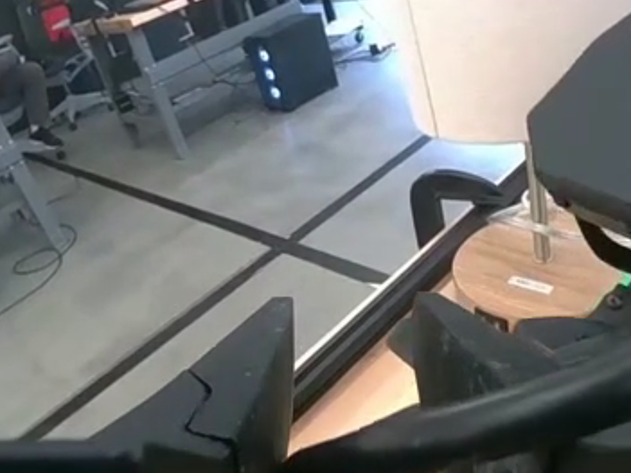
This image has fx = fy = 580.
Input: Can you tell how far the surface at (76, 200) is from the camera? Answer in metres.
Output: Maybe 3.38 meters.
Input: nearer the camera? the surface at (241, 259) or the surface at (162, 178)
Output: Looks like the surface at (241, 259).
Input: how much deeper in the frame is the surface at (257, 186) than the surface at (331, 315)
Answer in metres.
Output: Roughly 0.99 meters farther from the camera.
